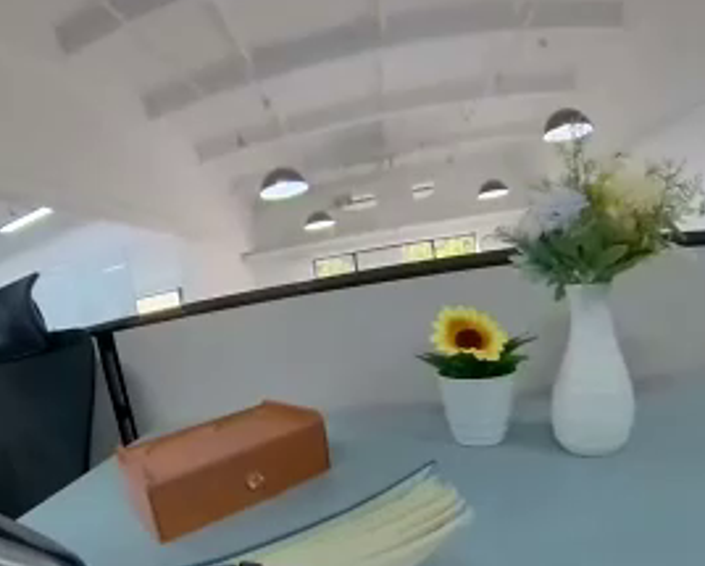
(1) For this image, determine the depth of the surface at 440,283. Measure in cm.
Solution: Around 72 cm.
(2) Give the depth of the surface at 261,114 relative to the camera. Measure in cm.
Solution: It's 474 cm away.
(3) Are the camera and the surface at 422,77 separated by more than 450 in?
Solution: nope
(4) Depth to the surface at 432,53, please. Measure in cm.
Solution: Roughly 437 cm.
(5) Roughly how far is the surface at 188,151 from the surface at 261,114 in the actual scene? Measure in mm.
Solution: Straight line: 1125 mm.
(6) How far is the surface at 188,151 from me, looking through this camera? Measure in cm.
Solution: Roughly 499 cm from the viewpoint.
